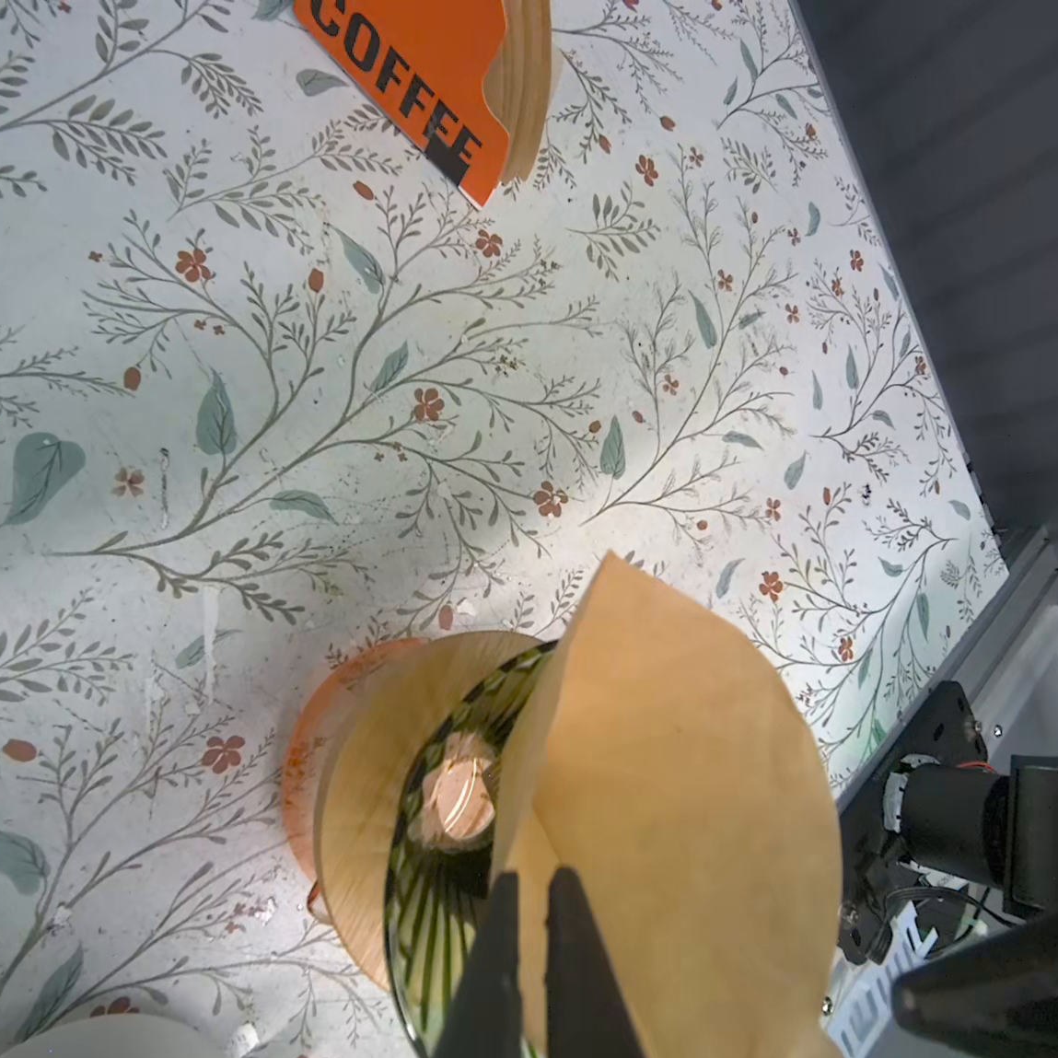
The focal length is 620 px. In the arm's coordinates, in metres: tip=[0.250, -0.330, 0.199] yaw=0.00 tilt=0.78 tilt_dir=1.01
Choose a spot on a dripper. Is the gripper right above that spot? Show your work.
Dripper: at (433, 919)
Where the gripper would land: (380, 805)
Error right in the image: about -0.001 m
Error up in the image: about -0.013 m
Image right, in the arm's axes = (cos(yaw), sin(yaw)) = (cos(0.00), sin(0.00)) = (1.000, 0.000)
Image up, in the arm's axes = (-sin(yaw), cos(yaw)) = (0.000, 1.000)
Move = error right * image right + error up * image up = -0.001 * (1.000, 0.000) + (-0.013) * (0.000, 1.000) = (-0.001, -0.013) m
Goal = tip + move = (0.250, -0.330) + (-0.001, -0.013) = (0.249, -0.343) m
Distance to move = sqrt((-0.001)^2 + (-0.013)^2) = 0.013 m
Lined up (within 0.02 m)? 0.013 < 0.02, so yes
